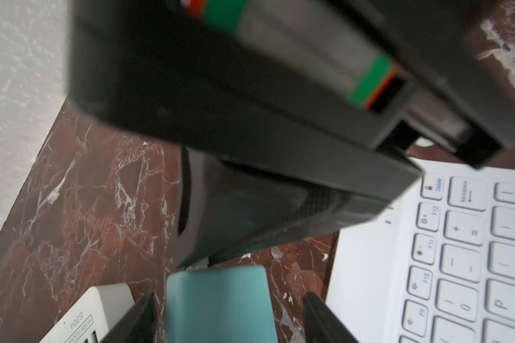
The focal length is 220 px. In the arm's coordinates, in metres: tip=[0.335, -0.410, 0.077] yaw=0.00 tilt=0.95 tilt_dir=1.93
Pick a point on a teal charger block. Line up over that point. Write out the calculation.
Teal charger block: at (220, 339)
Going straight down, the gripper lands at: (228, 304)
Error right in the picture ≈ 0.002 m
Error up in the picture ≈ -0.009 m
Picture right, in the arm's axes = (cos(yaw), sin(yaw)) = (cos(0.00), sin(0.00)) = (1.000, 0.000)
Picture up, in the arm's axes = (-sin(yaw), cos(yaw)) = (0.000, 1.000)
Move = error right × picture right + error up × picture up = 0.002 × (1.000, 0.000) + (-0.009) × (0.000, 1.000) = (0.002, -0.009) m
New position = tip + move = (0.335, -0.410) + (0.002, -0.009) = (0.337, -0.419) m
Length of the move = √(0.002² + (-0.009)²) = 0.009 m
Already lined up (within 0.02 m)? 0.009 < 0.02, so yes
